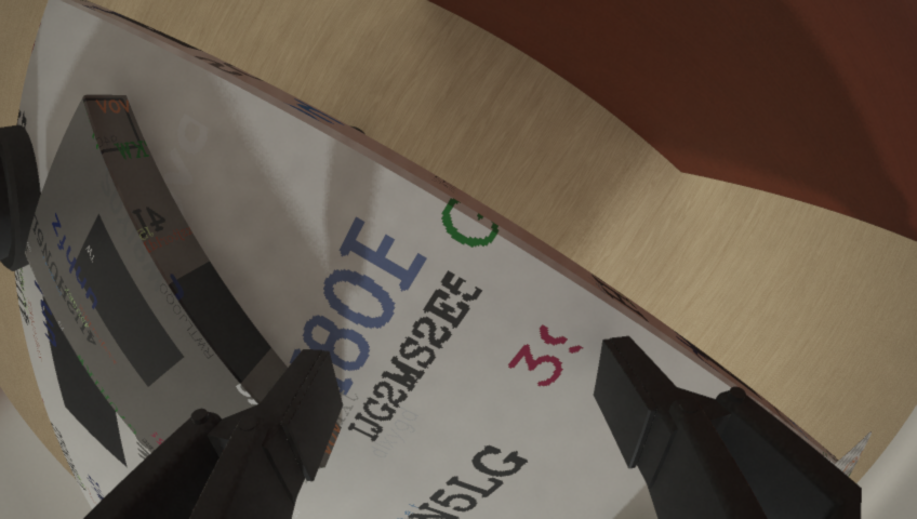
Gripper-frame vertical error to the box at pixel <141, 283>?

Up by 0.031 metres

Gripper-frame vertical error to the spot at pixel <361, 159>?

Up by 0.063 metres

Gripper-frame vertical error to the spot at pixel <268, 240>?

Up by 0.039 metres

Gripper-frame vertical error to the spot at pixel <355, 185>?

Up by 0.055 metres

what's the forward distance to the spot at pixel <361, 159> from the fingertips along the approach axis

0.013 metres

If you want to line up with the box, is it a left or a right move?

Left

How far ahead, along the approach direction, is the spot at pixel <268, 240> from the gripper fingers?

0.014 metres

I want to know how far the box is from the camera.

0.087 metres

